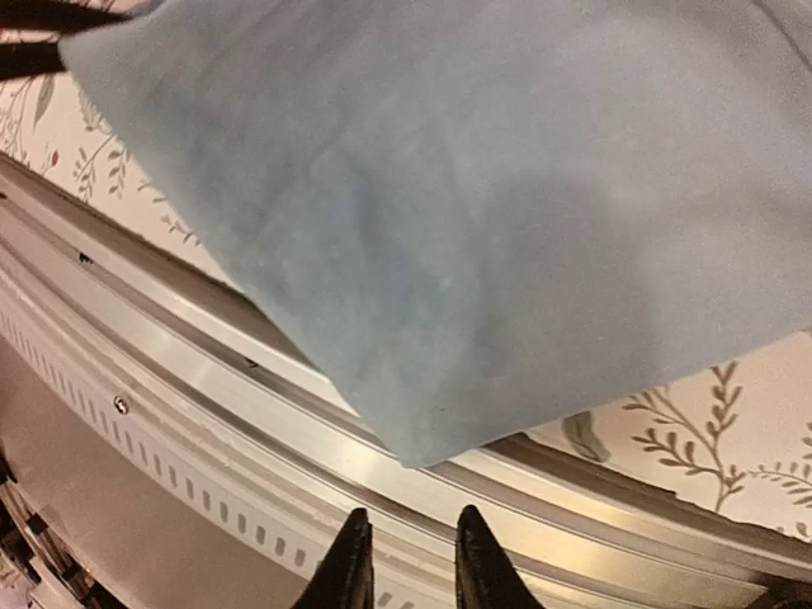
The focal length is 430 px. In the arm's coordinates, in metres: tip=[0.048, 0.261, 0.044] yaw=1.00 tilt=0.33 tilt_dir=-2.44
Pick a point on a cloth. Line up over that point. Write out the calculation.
Cloth: pixel (511, 212)
Going straight down, the gripper lands at: (449, 438)
Offset right in the picture ≈ 0.014 m
Offset up in the picture ≈ 0.066 m
Picture right, in the arm's axes = (cos(yaw), sin(yaw)) = (cos(1.00), sin(1.00)) = (0.540, 0.841)
Picture up, in the arm's axes = (-sin(yaw), cos(yaw)) = (-0.841, 0.540)
Move = offset right × picture right + offset up × picture up = 0.014 × (0.540, 0.841) + 0.066 × (-0.841, 0.540) = (-0.048, 0.047) m
Target = tip + move = (0.048, 0.261) + (-0.048, 0.047) = (0.000, 0.308) m
Length of the move = √((-0.048)² + 0.047²) = 0.067 m
Already lined up (within 0.02 m)? 0.067 ≥ 0.02, so no
